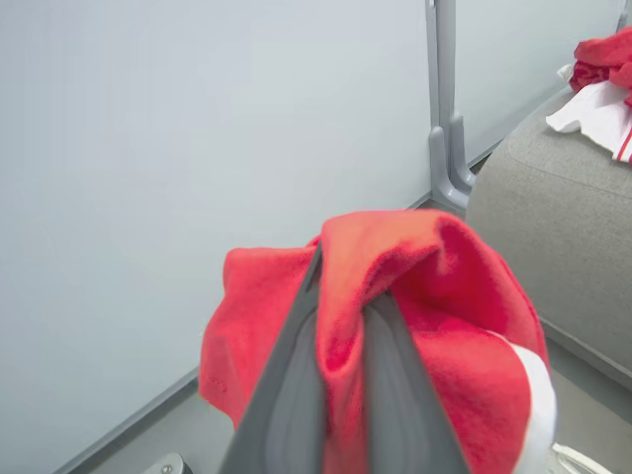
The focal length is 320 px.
Looking at this photo, what's the depth of pixel x=20, y=290? Use a full sentence. Answer: The distance from the camera to pixel x=20, y=290 is 0.381 m.
I need to know if pixel x=390, y=53 is closer than 1 m to the camera. True or false? Answer: True
Depth-wise, pixel x=519, y=176 or pixel x=434, y=137: which comes first? Use a full sentence. Answer: Of pixel x=519, y=176 and pixel x=434, y=137, the shallower in depth is pixel x=519, y=176.
What's the z-distance of pixel x=46, y=338 from the camera? Use a full sentence. Answer: Relative to the camera, pixel x=46, y=338 sits at a depth of 0.422 m.
How far off is pixel x=519, y=176 from pixel x=46, y=338? Use a full sentence. Answer: Pixel x=46, y=338 and pixel x=519, y=176 sit about 0.645 m from each other.
How far from the camera would you say pixel x=345, y=85 is? Use a full sentence. Answer: The range from the camera to pixel x=345, y=85 is 0.505 m.
Find the real distance, not the image one, between pixel x=573, y=324 and pixel x=390, y=53. Use a full sentence. Answer: The real-world distance between pixel x=573, y=324 and pixel x=390, y=53 is approximately 0.498 m.
What's the range from the camera to pixel x=573, y=324? Use a full sentence. Answer: The camera is separated from pixel x=573, y=324 by 0.393 m.
